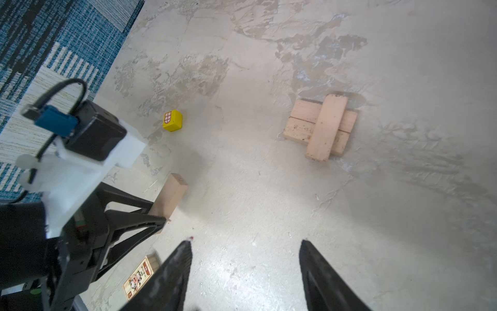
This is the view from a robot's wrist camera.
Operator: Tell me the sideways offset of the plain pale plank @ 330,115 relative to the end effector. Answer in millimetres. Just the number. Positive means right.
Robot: 100
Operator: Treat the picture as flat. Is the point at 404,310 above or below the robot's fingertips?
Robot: below
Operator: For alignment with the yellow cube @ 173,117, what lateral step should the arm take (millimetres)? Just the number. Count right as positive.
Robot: -127
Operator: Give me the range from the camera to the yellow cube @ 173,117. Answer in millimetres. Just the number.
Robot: 319
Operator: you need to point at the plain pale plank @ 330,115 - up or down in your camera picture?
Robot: up
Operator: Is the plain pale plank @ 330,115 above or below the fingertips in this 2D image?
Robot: above
